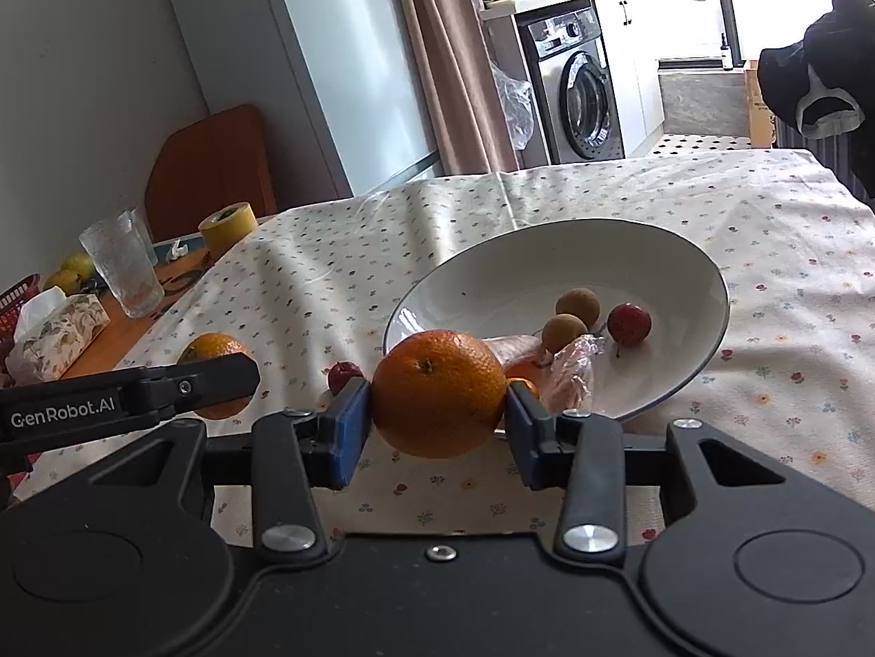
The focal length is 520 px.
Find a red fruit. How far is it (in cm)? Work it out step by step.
Position in the image: (631, 323)
Edge pixels: (629, 303), (629, 347)
Span in pixels = 347 − 303 = 44 px
True span ≈ 2.6 cm
Depth = focal length × true span / span in pixels = 520 × 2.6 / 44 = 30.7 cm
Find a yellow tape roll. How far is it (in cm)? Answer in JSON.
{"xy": [236, 220], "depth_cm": 64.9}
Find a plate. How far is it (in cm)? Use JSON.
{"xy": [504, 286], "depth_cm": 37.1}
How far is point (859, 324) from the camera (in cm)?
23.7
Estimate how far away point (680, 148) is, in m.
2.39
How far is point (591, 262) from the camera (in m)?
0.36
